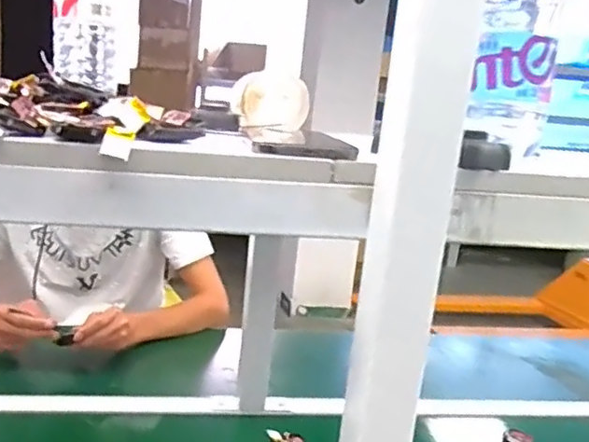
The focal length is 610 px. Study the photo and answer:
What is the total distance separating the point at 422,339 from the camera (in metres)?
0.426

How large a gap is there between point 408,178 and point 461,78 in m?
0.068

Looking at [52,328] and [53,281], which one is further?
[53,281]

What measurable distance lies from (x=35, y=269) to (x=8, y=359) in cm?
20.3

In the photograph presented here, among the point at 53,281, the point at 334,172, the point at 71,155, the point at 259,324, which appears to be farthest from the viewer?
the point at 53,281

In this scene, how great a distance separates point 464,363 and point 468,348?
0.030m

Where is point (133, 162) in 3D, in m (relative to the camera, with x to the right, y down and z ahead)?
(-0.106, -0.038, 0.389)

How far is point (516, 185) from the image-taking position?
0.461 metres

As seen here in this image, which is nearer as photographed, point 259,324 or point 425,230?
point 425,230

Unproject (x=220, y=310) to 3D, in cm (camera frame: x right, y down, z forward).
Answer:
(-14.5, 17.6, 117.4)

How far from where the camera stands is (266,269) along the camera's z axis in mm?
849

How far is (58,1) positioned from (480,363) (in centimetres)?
97.3

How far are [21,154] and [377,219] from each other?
24.1 centimetres

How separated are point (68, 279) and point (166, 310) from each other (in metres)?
0.233

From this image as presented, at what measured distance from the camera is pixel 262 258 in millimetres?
843

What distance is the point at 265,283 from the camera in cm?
85.5

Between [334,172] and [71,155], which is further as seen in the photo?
[334,172]

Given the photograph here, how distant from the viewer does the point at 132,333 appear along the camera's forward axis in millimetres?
1008

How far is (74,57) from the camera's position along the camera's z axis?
2.012 feet

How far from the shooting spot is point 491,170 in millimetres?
453

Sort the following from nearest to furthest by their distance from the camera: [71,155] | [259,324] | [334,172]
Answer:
[71,155]
[334,172]
[259,324]

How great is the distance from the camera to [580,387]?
1.138 m

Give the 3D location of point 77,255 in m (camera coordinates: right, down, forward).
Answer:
(-0.423, 0.067, 1.146)
